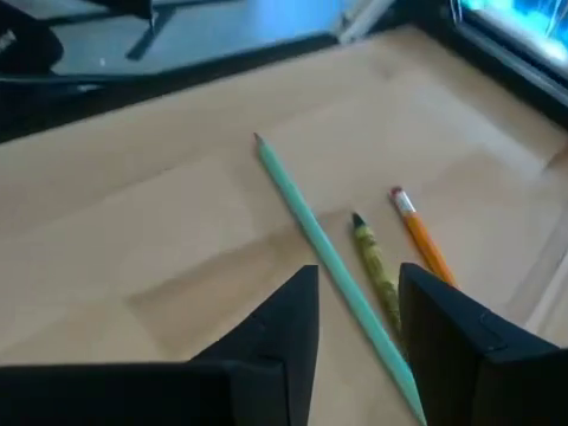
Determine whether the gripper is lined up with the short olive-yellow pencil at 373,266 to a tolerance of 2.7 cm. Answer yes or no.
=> No.
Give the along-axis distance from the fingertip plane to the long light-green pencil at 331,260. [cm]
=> 6.7 cm.
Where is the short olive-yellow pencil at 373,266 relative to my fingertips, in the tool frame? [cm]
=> 1.6 cm to the right, 3.4 cm down, 7.1 cm forward.
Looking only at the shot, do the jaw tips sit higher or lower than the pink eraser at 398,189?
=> Lower.
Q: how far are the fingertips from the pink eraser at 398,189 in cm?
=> 12.5 cm.
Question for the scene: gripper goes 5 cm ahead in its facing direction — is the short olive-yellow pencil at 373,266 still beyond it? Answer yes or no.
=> Yes.
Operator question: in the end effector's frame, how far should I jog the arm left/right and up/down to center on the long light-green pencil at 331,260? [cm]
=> 0.4 cm to the left, 2.8 cm down.
